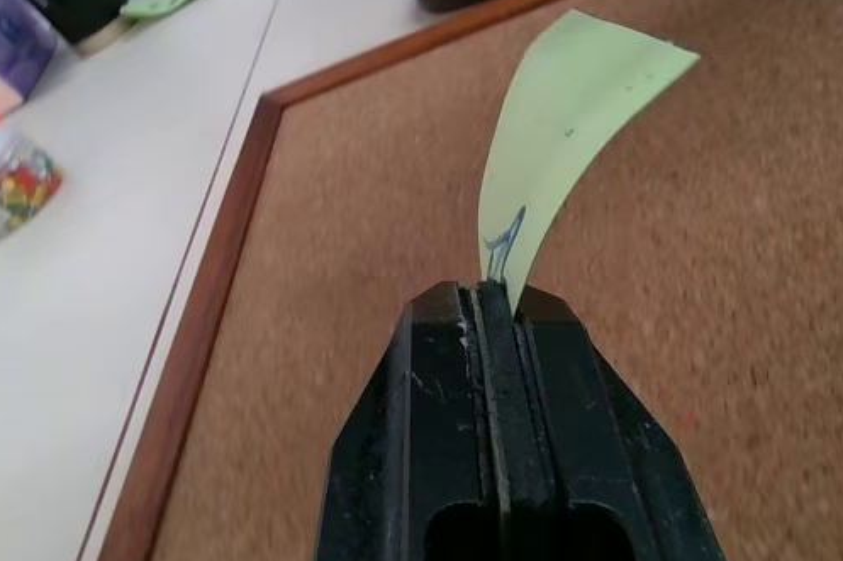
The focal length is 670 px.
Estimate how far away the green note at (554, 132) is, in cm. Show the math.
Real size ~ 3.7 cm
Edge pixels: (477, 239), (631, 29)
Size in pixels = sqrt((631 - 477)**2 + (239 - 29)**2) = 260 px
Depth = focal length * real size / size in pixels = 670 * 3.7 / 260 = 9.5 cm
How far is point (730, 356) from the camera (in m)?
0.146
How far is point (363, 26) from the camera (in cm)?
36.9
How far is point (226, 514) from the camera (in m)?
0.180
